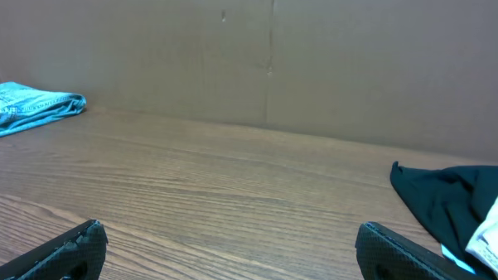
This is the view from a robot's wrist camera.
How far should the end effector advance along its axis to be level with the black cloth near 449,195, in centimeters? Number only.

25.3

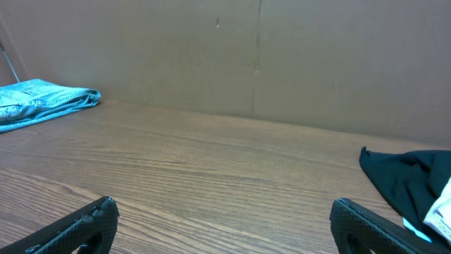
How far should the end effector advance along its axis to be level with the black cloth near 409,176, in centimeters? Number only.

25.3

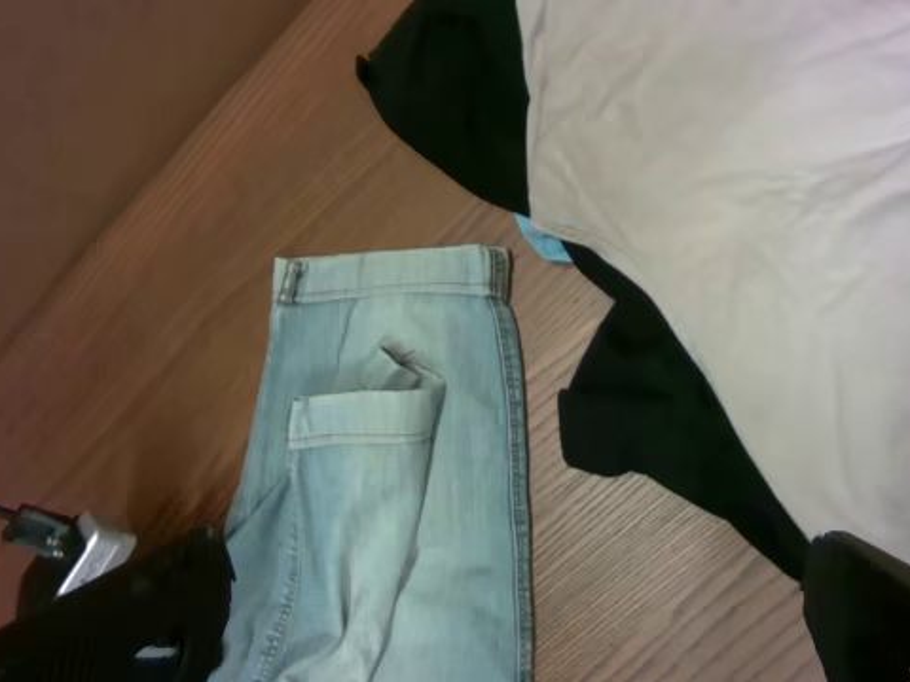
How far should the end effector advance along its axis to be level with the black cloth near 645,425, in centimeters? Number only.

22.3

